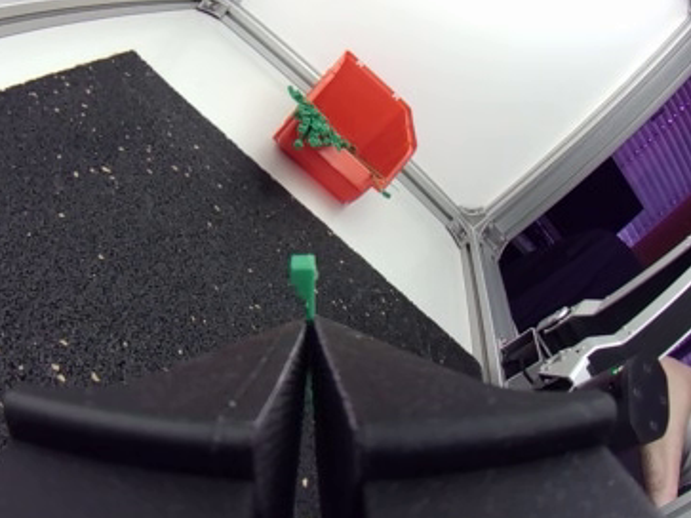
Of the surface at x=4, y=54 and the surface at x=223, y=477, the one nearer the lens is the surface at x=223, y=477.
The surface at x=524, y=14 has a depth from the camera of 63.9 cm.
A string stretched from the surface at x=651, y=126 to the surface at x=4, y=54 would measure 305.6 cm.
Straight-line distance, the surface at x=259, y=14 to the surface at x=524, y=14: 49.3 cm.
Comparing the surface at x=651, y=126 with the surface at x=480, y=294, the object at greater depth is the surface at x=651, y=126.
From where the picture was taken, the surface at x=259, y=14 is about 70.1 cm away.
The surface at x=454, y=128 appears at a camera distance of 77.9 cm.
